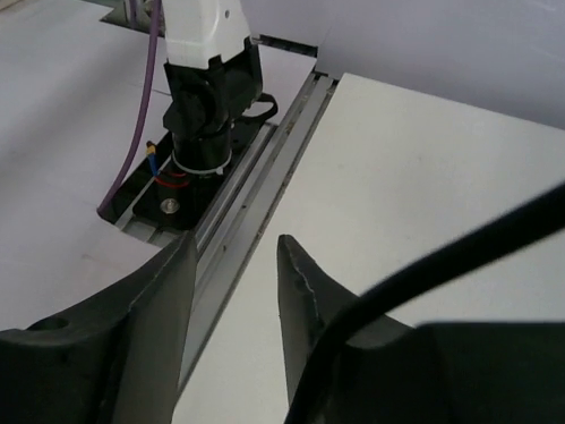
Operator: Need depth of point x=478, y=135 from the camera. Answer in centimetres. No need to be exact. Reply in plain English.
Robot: The z-distance from the camera to point x=478, y=135 is 60 cm.
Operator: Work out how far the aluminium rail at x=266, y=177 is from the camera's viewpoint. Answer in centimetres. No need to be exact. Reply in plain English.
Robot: The distance between the lens and the aluminium rail at x=266, y=177 is 51 cm.
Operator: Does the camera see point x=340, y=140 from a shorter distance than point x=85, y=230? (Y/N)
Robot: N.
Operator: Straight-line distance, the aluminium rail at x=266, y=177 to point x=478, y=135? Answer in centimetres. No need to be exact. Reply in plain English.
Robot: The aluminium rail at x=266, y=177 and point x=478, y=135 sit about 30 cm from each other.
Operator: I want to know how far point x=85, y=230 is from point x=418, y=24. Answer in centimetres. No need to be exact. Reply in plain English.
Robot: Point x=418, y=24 lies at a distance from point x=85, y=230 of about 52 cm.
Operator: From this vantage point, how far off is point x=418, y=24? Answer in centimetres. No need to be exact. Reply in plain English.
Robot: From the look of it, point x=418, y=24 is 63 cm from the camera.
